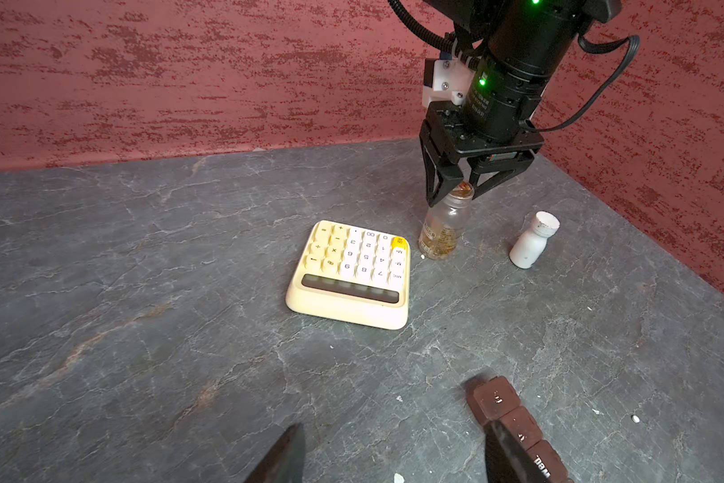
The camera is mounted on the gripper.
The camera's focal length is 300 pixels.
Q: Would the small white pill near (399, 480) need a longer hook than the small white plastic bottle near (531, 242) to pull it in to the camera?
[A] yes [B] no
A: B
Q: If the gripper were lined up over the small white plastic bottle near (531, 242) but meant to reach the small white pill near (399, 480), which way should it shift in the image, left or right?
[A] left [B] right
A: A
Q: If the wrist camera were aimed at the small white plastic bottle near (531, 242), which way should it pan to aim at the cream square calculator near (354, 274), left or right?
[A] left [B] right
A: A
